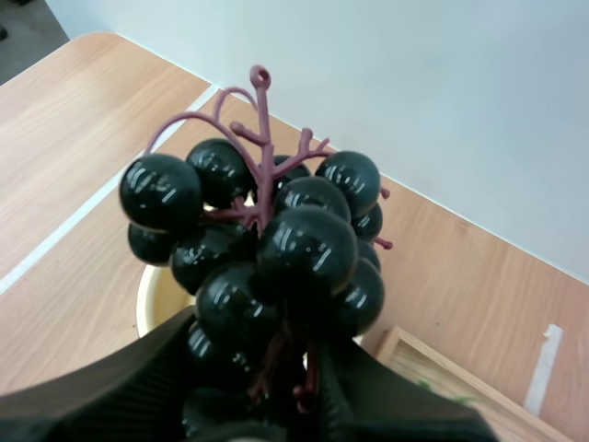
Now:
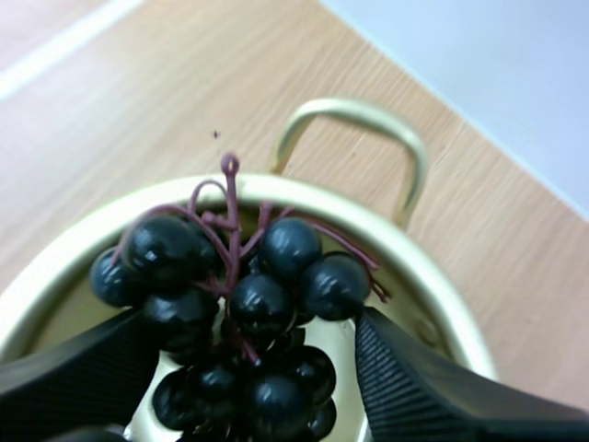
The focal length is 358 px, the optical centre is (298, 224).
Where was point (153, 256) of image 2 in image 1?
moved
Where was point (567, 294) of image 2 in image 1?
[431, 241]
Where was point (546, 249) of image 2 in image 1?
[416, 219]
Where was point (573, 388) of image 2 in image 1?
[440, 288]
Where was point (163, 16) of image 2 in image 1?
[187, 133]
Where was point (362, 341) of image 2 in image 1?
on the gripper
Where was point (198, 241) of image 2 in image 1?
on the gripper
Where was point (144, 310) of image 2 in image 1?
on the gripper
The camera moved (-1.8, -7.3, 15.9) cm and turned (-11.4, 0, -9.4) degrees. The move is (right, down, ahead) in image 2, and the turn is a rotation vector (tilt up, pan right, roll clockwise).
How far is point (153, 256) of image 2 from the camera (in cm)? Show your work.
Match in image 1: it moved, so can't triangulate
Depth ≈ 9.4 cm
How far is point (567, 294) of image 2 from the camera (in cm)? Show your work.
Match in image 1: (431, 241)
Lens distortion: small
Corrected for the turn = (431, 241) rotated by (11.4, 0, 9.4) degrees = (433, 191)
Parallax in x = 433 − 567 = -134 px
Pixels from centre = 433 − 298 = 135 px
Depth = (focal length × move right − pixels from centre × move ahead) / parallax = (358 × (-1.8) − 135 × 15.9) / (-134) = (-644.4 − 2146.5) / (-134) = -2790.9 / (-134) = 20.8 cm
